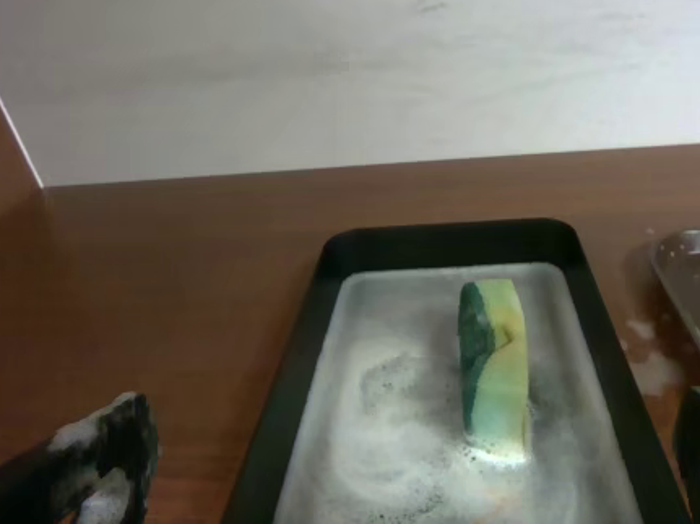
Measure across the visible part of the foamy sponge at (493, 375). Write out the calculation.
Real size ≈ 10.0 cm
Edge pixels: (489, 279), (498, 454)
Apparent size = √((498 - 489)² + (454 - 279)²) = 175 px
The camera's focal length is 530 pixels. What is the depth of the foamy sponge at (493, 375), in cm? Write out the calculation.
Depth = focal length · real size / apparent size = 530 · 10.0 / 175 = 30.3 cm
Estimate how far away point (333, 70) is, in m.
0.581
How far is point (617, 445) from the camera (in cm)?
27.0
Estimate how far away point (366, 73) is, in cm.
58.0
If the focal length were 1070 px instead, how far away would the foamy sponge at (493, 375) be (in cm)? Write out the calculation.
Depth = focal length · real size / apparent size = 1070 · 10.0 / 175 = 61.1 cm
